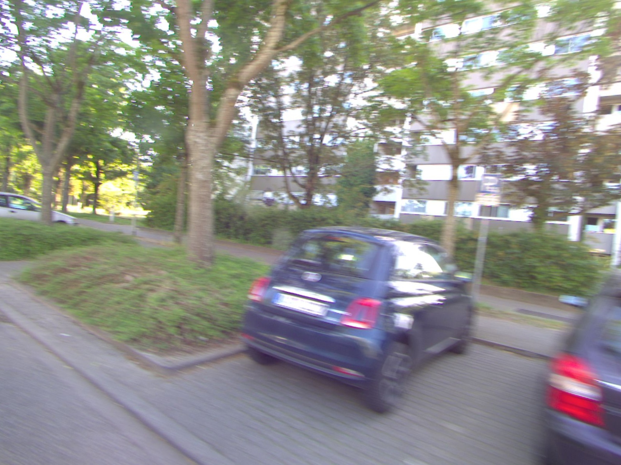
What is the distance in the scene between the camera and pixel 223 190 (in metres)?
21.5

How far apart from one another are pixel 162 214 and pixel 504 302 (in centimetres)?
1904

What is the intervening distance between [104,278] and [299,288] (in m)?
3.44

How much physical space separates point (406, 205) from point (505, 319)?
27873mm

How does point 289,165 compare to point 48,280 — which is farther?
point 289,165

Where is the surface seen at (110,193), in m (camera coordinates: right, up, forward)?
(-20.87, 3.87, 41.22)

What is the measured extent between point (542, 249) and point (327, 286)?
31.8 ft

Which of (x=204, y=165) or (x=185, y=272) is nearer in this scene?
(x=185, y=272)

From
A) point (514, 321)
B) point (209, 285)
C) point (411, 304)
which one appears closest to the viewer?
point (411, 304)

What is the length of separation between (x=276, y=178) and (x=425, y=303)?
39684mm

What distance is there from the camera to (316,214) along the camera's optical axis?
16.1m

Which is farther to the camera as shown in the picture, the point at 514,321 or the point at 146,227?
the point at 146,227

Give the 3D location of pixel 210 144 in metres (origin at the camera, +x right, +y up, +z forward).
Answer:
(-1.69, 1.43, 6.60)

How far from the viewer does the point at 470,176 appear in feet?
115

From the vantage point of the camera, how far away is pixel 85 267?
19.3ft

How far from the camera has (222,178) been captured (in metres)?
21.3

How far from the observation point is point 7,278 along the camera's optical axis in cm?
720

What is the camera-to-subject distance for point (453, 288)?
4.42 meters

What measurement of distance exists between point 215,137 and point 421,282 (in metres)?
4.48

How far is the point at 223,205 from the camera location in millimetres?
20087

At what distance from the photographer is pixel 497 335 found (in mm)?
5864

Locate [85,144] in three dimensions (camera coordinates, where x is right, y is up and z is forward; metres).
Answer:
(-12.84, 4.86, 22.65)

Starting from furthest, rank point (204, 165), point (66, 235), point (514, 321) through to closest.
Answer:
1. point (66, 235)
2. point (514, 321)
3. point (204, 165)
